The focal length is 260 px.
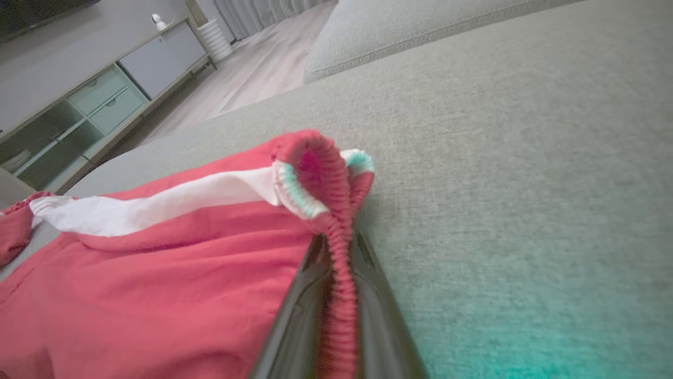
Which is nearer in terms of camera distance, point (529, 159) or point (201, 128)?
point (529, 159)

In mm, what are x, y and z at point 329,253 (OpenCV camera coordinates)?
(-2, 15, 89)

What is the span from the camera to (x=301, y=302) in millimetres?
70

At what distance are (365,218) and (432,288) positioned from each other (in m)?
0.040

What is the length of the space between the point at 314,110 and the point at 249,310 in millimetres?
163

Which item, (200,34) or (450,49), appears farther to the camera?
(200,34)

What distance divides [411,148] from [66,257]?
225 millimetres

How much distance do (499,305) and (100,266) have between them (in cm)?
19.2

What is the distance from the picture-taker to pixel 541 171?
97 millimetres

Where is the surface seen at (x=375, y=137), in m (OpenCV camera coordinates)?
(0.022, -0.042, 0.147)

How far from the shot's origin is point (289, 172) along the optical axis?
95 millimetres

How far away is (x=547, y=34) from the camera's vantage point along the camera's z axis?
0.164 meters

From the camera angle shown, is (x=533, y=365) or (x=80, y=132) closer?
(x=533, y=365)

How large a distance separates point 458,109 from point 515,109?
0.026 meters

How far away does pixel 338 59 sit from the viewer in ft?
1.377

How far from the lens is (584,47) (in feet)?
0.452

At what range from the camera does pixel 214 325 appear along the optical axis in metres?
0.092

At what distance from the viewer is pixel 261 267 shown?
0.108m

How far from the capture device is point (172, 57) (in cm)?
214.9

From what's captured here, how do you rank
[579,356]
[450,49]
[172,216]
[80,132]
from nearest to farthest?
[579,356] → [172,216] → [450,49] → [80,132]

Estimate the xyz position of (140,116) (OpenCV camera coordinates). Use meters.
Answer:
(-1.486, -0.717, 1.916)

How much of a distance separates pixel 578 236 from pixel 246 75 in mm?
2317

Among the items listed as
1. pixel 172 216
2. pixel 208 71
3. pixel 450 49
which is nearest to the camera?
pixel 172 216
